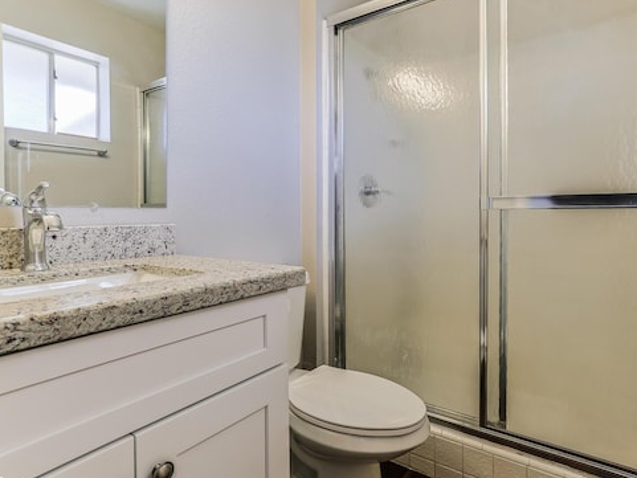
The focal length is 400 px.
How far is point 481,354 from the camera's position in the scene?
1.59m

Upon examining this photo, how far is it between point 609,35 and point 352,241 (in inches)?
48.7

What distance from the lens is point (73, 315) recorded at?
0.52 metres

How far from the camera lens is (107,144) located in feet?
3.71

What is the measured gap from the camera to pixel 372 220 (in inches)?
72.3

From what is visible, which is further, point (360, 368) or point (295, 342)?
point (360, 368)

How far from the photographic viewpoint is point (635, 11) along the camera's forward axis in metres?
1.28

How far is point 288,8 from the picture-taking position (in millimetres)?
1630

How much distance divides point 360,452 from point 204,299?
2.13 ft

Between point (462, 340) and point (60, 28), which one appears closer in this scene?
point (60, 28)

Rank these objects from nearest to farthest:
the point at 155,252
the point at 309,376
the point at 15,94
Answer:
the point at 15,94 → the point at 155,252 → the point at 309,376

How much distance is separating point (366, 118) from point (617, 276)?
3.81 feet

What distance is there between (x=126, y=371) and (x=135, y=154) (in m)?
0.77

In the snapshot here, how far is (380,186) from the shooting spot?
1.83 metres

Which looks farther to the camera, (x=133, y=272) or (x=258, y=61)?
(x=258, y=61)

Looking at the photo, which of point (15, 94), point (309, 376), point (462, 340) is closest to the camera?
point (15, 94)

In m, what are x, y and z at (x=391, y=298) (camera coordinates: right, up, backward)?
(0.34, -0.27, -1.84)

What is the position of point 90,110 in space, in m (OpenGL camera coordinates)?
(-0.61, 0.35, -1.09)

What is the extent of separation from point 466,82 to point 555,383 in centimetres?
123

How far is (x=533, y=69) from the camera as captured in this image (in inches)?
57.6

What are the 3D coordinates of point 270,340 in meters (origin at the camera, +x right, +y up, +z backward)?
(-0.10, -0.21, -0.82)

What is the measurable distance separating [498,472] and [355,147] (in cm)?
137

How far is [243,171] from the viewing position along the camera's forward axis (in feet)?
4.71
